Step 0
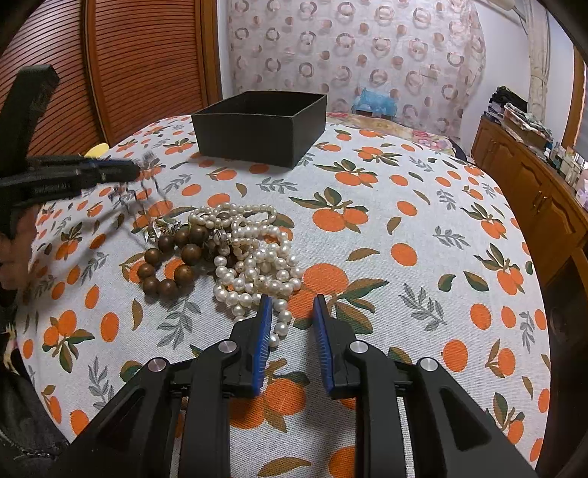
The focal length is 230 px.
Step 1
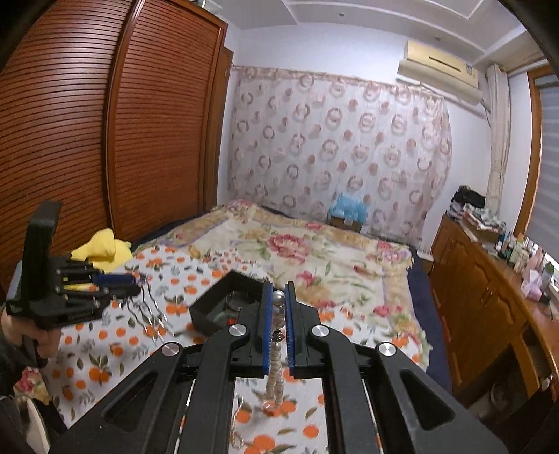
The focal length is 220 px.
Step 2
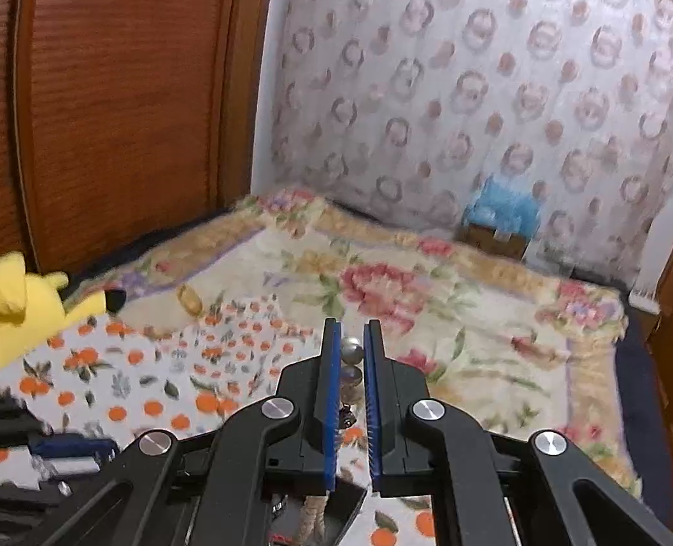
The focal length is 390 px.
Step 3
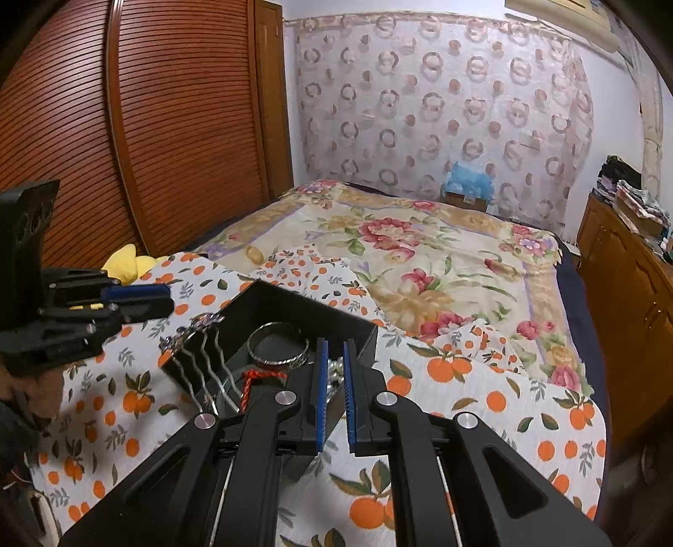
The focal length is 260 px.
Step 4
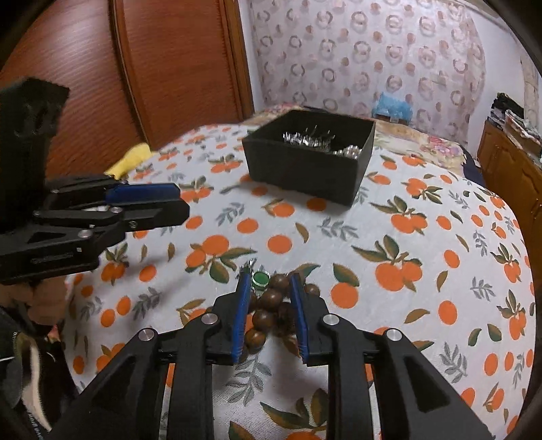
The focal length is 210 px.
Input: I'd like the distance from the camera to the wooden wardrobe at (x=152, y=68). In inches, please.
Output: 24.4
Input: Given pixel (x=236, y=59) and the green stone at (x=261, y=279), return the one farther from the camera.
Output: pixel (x=236, y=59)
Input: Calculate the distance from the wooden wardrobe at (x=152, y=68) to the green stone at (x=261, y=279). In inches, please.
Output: 40.7
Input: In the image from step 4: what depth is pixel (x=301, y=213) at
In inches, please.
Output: 8.0
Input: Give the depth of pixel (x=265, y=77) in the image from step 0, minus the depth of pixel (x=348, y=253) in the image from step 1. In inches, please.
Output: 22.3
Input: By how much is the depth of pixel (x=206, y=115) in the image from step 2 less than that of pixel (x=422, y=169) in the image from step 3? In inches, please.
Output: 21.6
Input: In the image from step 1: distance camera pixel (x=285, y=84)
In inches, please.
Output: 70.4
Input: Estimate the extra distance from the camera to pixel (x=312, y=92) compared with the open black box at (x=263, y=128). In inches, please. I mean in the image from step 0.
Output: 62.3
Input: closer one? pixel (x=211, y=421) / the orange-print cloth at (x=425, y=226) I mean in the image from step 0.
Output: pixel (x=211, y=421)
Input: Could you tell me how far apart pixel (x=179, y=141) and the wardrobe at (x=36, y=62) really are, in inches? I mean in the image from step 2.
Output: 22.4
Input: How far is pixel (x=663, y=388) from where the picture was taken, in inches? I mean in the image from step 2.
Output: 49.6
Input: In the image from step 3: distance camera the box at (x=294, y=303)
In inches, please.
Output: 9.0
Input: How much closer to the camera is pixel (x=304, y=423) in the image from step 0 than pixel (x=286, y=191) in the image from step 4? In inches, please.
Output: 5.7
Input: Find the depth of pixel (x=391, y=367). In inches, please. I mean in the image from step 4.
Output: 1.9
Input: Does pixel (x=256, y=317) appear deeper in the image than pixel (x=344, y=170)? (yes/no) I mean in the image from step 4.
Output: No.
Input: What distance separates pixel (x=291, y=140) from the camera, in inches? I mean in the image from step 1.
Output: 78.7
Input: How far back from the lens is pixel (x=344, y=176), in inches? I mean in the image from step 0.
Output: 8.8
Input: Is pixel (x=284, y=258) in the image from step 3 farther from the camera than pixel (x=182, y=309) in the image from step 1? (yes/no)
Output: Yes.
